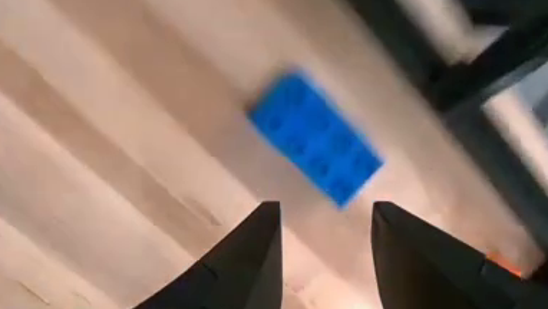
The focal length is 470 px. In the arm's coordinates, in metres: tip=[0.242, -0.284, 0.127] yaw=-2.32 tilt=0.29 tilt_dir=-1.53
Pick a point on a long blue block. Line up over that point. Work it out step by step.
Long blue block: at (313, 138)
Spot straight below the gripper: (257, 138)
Offset right in the picture ~ 0.024 m
Offset up in the picture ~ 0.002 m
Picture right, in the arm's axes = (cos(yaw), sin(yaw)) = (cos(-2.32), sin(-2.32)) = (-0.681, -0.732)
Picture up, in the arm's axes = (-sin(yaw), cos(yaw)) = (0.732, -0.681)
Move = offset right * picture right + offset up * picture up = 0.024 * (-0.681, -0.732) + 0.002 * (0.732, -0.681) = (-0.015, -0.019) m
Target = tip + move = (0.242, -0.284) + (-0.015, -0.019) = (0.227, -0.303) m
Distance to move = sqrt((-0.015)**2 + (-0.019)**2) = 0.024 m
Lined up to begin with (within 0.02 m)? 0.024 >= 0.02, so no
